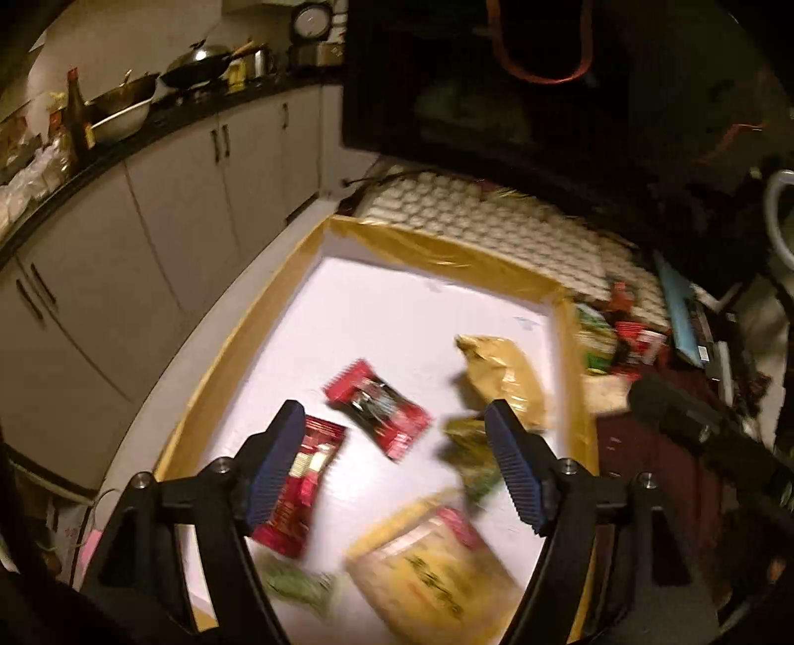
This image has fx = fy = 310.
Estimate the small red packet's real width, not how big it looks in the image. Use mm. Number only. 30
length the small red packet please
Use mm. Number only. 63
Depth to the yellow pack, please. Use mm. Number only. 117
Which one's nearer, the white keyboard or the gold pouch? gold pouch
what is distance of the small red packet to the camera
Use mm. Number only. 179
